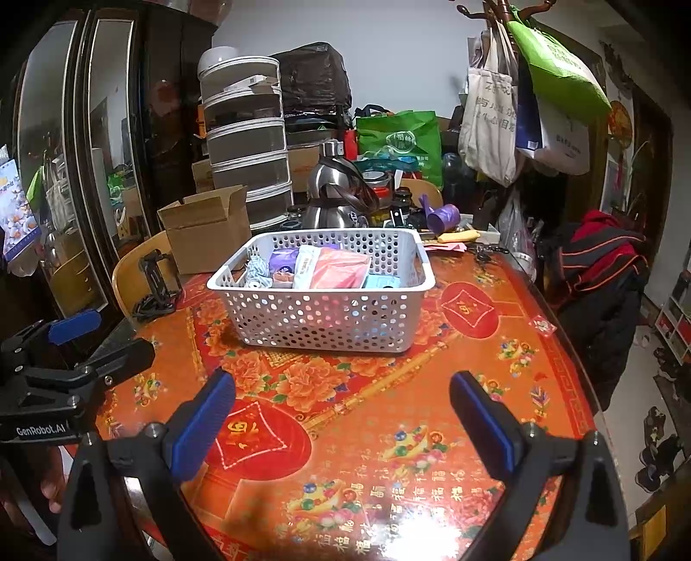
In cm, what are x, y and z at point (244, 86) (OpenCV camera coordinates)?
(-26.0, -55.6, 50.2)

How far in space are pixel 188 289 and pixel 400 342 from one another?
54.1 cm

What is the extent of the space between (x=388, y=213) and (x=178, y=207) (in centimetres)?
56.4

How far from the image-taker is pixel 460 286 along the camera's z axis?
526mm

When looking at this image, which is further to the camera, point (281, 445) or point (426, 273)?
point (426, 273)

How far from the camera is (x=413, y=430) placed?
0.281 metres

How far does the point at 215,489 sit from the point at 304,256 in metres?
0.361

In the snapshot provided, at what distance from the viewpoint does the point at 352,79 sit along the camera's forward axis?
1112 millimetres

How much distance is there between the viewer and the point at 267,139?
62.2 centimetres

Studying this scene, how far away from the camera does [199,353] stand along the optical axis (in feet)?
1.342

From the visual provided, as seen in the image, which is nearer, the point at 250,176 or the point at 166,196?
the point at 250,176

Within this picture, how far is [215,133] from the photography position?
1.882 ft

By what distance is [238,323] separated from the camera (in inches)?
14.82

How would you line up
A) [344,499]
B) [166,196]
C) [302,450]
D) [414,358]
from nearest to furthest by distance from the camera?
[344,499] < [302,450] < [414,358] < [166,196]

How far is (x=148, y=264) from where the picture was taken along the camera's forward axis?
46.0 cm

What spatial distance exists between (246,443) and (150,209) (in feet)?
3.564

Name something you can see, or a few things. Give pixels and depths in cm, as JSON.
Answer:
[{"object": "pink pack", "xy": [341, 270], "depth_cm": 40.0}, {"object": "white perforated basket", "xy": [320, 319], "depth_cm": 34.2}, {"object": "striped blue-white cloth", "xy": [259, 270], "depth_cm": 42.1}, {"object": "purple pack", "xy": [283, 259], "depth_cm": 43.0}]

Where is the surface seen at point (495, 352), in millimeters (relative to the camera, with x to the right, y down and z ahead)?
(242, 89, 364)
